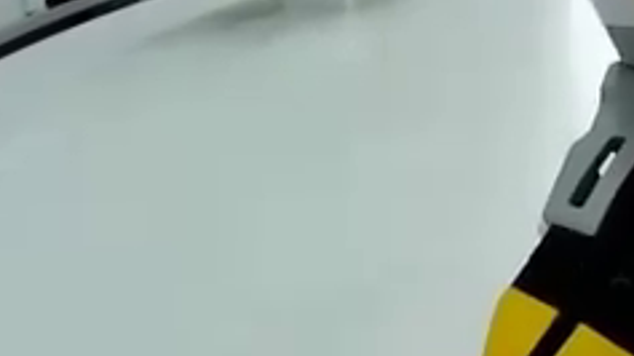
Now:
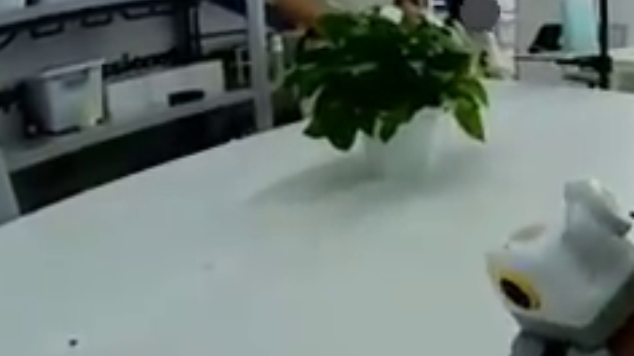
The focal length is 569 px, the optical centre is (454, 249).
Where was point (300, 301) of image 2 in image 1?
[177, 142]
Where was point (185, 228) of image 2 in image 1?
[34, 96]
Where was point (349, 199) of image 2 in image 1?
[247, 33]
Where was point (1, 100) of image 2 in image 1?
out of view
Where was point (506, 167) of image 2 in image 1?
out of view
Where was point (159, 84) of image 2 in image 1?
out of view
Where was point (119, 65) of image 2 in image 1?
out of view
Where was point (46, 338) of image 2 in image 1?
out of view
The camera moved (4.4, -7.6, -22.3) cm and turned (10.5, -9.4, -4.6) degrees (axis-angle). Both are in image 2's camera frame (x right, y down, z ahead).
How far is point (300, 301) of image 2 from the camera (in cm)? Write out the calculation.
In image 1: (177, 142)
Lens distortion: too large to triangulate
Depth by eye ≈ 61.7 cm
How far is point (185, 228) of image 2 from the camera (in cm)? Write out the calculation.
In image 1: (34, 96)
Lens distortion: too large to triangulate
Depth by eye ≈ 82.2 cm
